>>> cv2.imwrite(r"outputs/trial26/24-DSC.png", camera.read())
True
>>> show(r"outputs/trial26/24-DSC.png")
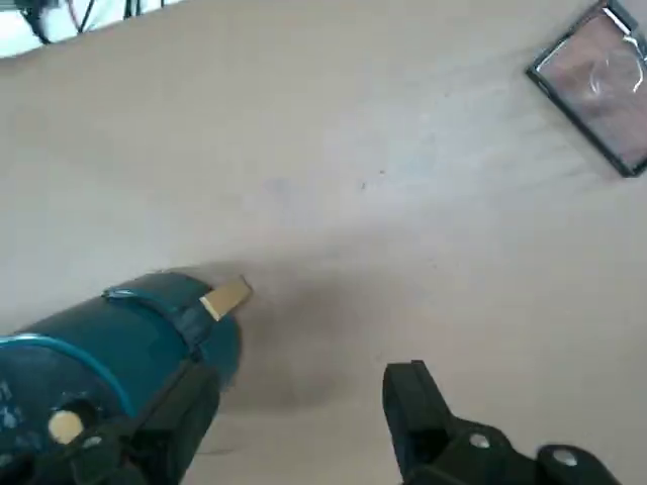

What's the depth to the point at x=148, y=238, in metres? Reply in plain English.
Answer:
Relative to the camera, the point at x=148, y=238 sits at a depth of 0.612 m.
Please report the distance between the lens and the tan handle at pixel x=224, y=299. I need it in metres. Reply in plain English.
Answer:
Along the camera's viewing axis, the tan handle at pixel x=224, y=299 is 0.555 m out.
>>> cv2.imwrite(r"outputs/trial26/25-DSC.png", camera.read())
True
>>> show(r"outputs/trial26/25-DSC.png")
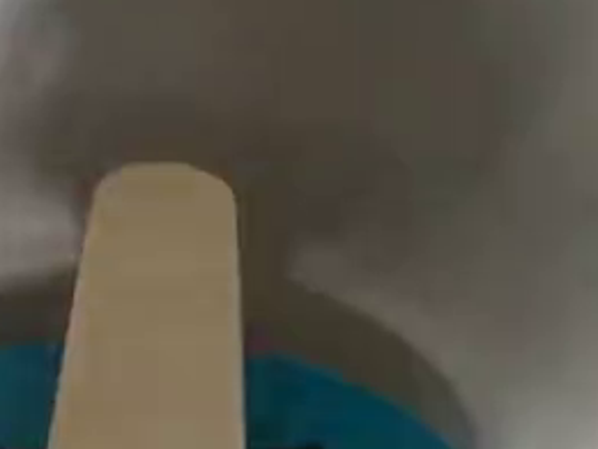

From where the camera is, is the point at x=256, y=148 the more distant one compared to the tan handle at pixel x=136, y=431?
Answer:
yes
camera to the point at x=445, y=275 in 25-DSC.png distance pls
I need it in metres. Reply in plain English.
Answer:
The camera sees the point at x=445, y=275 in 25-DSC.png at a depth of 0.248 m.
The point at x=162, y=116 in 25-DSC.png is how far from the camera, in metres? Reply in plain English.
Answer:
The range from the camera to the point at x=162, y=116 in 25-DSC.png is 0.204 m.
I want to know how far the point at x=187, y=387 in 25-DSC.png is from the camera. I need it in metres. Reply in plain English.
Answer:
The distance from the camera to the point at x=187, y=387 in 25-DSC.png is 0.133 m.
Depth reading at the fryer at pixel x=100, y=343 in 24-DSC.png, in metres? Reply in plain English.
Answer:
The distance from the camera to the fryer at pixel x=100, y=343 in 24-DSC.png is 0.384 m.
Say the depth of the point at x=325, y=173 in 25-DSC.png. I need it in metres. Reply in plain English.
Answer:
The point at x=325, y=173 in 25-DSC.png appears at a camera distance of 0.220 m.
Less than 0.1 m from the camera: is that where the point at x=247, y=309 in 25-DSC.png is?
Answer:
no
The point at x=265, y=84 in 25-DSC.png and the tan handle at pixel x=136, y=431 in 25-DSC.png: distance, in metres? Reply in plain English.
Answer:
The Euclidean distance from the point at x=265, y=84 in 25-DSC.png to the tan handle at pixel x=136, y=431 in 25-DSC.png measures 0.098 m.
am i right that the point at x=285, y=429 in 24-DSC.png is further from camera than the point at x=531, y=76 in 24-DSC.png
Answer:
yes
